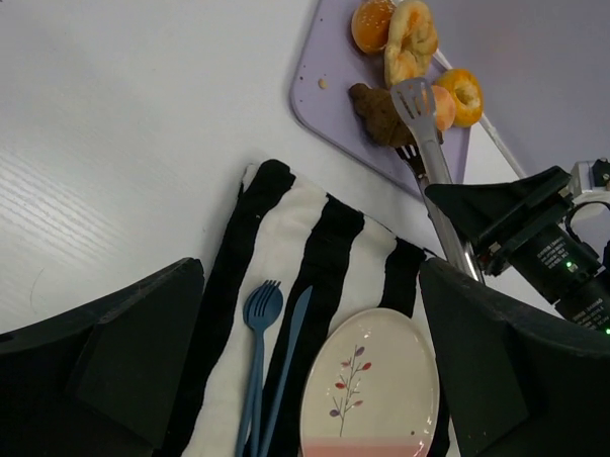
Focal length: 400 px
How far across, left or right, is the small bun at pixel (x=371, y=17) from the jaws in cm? Right by 6.1 centimetres.
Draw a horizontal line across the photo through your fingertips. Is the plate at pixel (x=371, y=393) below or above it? Below.
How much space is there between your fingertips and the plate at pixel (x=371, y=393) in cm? 34.3 centimetres.
